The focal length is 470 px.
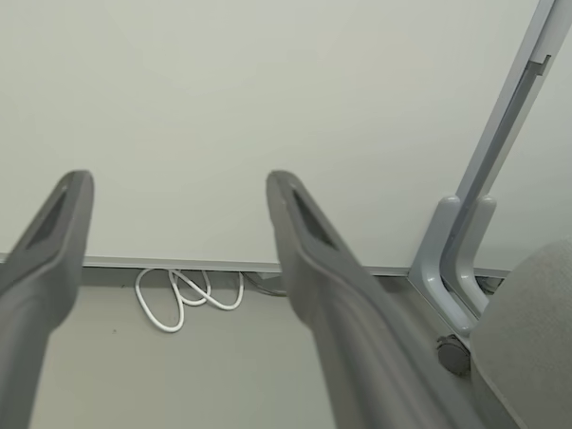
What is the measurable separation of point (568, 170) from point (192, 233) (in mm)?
697

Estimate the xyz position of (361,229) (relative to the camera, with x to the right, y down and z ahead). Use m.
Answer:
(0.129, 0.023, 0.875)

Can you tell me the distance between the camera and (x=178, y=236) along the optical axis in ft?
2.523

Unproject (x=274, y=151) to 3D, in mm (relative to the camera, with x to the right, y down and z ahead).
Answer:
(-18, -99, 732)

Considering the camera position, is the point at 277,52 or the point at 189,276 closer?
the point at 277,52

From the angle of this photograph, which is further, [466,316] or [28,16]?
[466,316]

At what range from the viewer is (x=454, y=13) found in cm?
69.6

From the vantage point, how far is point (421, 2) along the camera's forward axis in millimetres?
671

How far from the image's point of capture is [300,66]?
2.192 feet

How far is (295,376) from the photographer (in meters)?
0.771

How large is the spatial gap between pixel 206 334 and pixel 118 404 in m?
0.189

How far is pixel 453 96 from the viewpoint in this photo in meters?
0.774

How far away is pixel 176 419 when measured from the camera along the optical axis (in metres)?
0.648

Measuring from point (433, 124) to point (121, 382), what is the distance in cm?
62.0

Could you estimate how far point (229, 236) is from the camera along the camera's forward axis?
801 mm

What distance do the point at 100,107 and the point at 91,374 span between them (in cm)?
38.3

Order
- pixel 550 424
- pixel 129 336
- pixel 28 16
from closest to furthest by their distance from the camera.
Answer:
1. pixel 28 16
2. pixel 550 424
3. pixel 129 336

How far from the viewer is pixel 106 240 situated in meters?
0.732

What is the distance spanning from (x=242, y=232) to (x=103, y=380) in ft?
1.022

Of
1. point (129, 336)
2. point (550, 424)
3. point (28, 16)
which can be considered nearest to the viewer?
point (28, 16)

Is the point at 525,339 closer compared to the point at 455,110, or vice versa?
the point at 525,339

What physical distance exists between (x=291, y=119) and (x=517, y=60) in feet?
1.207

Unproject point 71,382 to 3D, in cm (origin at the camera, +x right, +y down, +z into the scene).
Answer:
(-29.9, 23.7, 64.1)
